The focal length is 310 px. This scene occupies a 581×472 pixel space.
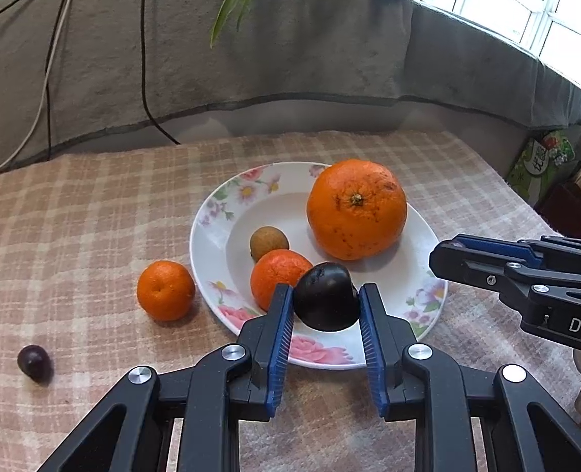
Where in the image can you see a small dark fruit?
(33, 363)

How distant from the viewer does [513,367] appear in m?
0.062

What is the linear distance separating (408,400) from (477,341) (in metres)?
0.173

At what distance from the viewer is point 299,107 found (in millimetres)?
371

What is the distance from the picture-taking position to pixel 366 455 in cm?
13.9

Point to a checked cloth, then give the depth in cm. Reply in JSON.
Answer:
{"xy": [78, 231], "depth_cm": 21.9}

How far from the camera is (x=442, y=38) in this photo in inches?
13.29

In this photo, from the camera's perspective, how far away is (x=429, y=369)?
0.225ft

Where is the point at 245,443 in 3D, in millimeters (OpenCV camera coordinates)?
(-27, 111, 139)

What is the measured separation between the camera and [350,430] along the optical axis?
0.150 meters

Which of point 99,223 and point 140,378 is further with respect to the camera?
point 99,223

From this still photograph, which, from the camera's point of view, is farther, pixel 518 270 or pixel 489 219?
pixel 489 219

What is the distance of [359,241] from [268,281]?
6.7 cm

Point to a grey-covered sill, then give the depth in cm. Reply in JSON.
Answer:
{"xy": [231, 53], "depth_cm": 28.9}

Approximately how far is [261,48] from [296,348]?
298mm

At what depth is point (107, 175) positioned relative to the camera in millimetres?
270

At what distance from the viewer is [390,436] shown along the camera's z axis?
147 mm

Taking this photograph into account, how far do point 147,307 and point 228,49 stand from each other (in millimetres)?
265

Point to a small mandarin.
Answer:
[279, 276]

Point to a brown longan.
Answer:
(269,242)

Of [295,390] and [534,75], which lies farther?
[534,75]

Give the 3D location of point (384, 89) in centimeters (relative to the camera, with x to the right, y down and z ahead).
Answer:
(11.1, -17.7, 33.5)

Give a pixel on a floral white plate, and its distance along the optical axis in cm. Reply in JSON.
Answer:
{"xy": [215, 231], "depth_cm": 21.1}
